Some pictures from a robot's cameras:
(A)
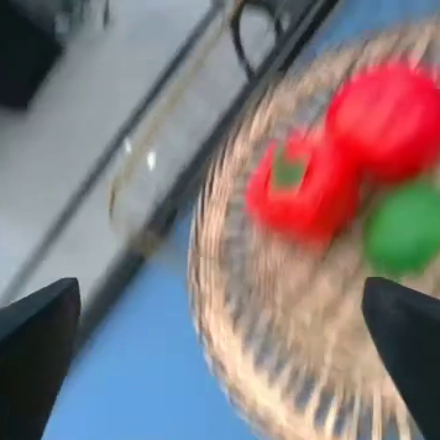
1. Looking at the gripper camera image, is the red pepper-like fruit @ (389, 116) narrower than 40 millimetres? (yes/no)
no
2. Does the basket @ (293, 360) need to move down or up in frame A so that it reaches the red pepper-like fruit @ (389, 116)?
up
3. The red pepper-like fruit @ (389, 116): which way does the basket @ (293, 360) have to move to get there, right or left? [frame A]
right
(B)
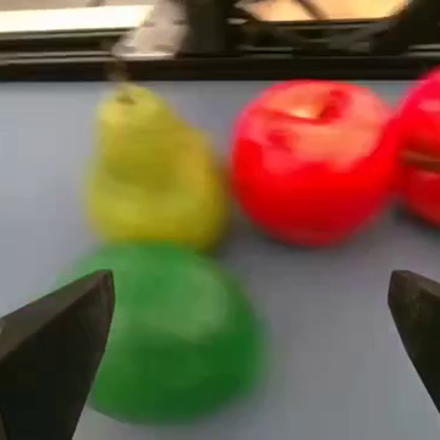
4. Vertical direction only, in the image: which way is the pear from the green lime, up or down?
up
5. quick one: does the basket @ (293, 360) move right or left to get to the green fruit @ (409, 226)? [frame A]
right
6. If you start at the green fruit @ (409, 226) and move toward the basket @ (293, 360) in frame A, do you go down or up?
down
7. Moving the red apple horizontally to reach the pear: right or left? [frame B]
left
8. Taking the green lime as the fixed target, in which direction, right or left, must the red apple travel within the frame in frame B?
left
